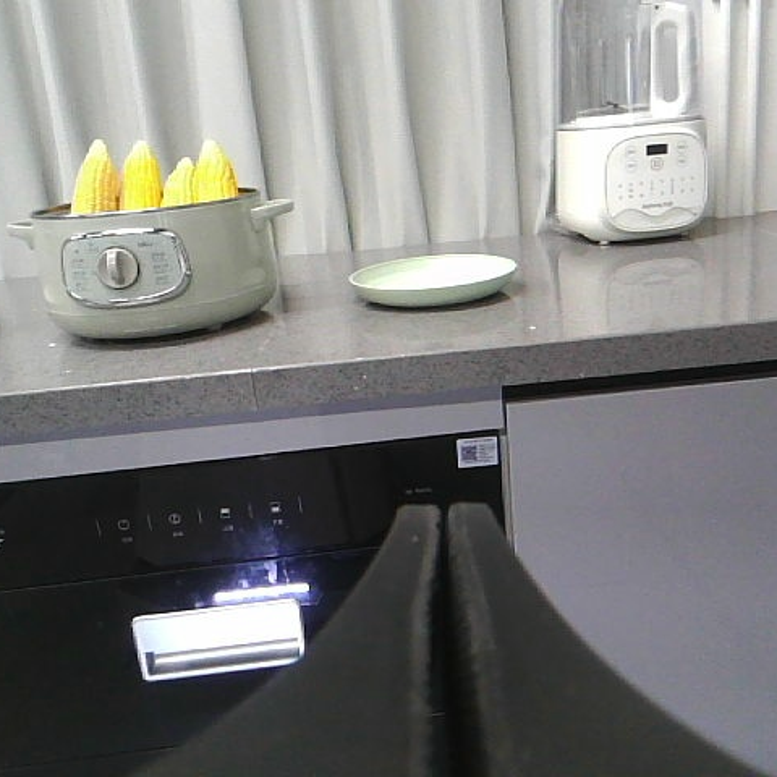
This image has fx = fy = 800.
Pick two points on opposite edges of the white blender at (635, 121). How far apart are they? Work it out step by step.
True size ≈ 22.3 cm
Edge pixels: (560, 121), (703, 121)
Apparent size = 703 − 560 = 143 px
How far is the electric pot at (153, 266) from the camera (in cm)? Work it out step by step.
True size ≈ 12.7 cm
Edge pixels: (149, 209), (159, 334)
Apparent size = √((159 − 149)² + (334 − 209)²) = 125 px
Distance from the camera = focal length × true size / apparent size = 800 × 12.7 / 125 = 81.3 cm
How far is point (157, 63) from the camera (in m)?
1.245
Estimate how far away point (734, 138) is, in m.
1.339
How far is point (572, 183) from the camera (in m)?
1.216
